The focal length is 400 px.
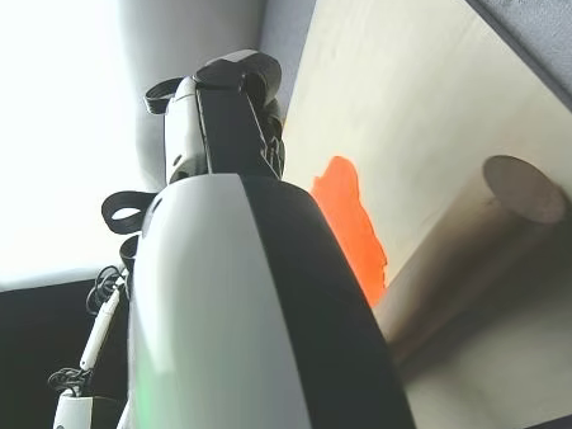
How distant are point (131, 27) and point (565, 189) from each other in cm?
31.6

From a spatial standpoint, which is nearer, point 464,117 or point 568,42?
point 568,42

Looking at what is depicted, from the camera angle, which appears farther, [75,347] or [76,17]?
[75,347]

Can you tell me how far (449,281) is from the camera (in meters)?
0.119

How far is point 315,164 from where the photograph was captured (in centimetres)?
26.5

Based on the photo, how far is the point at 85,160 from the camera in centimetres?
40.0

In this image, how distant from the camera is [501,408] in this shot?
14.5 centimetres

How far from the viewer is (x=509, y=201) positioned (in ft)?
0.334

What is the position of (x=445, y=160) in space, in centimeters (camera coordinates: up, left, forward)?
(2.2, -6.4, 15.8)

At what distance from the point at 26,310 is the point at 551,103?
0.590 m

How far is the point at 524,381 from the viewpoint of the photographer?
0.442 feet

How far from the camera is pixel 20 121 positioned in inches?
13.94

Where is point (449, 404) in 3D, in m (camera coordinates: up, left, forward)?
(-0.087, -0.075, 0.173)

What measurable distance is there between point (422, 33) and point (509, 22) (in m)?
0.037

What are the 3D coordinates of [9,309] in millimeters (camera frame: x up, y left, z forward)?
(-118, 346, 505)

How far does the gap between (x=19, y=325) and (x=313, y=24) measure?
1.676 feet

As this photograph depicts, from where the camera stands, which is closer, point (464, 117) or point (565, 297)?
point (565, 297)

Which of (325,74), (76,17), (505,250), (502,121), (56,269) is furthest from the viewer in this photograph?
(56,269)

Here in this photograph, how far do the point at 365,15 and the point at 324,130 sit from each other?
72 mm

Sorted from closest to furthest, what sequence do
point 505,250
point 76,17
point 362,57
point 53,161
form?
1. point 505,250
2. point 362,57
3. point 76,17
4. point 53,161

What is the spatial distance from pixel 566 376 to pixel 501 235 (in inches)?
2.37

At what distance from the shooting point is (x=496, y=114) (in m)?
0.134

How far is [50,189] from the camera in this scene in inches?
16.27
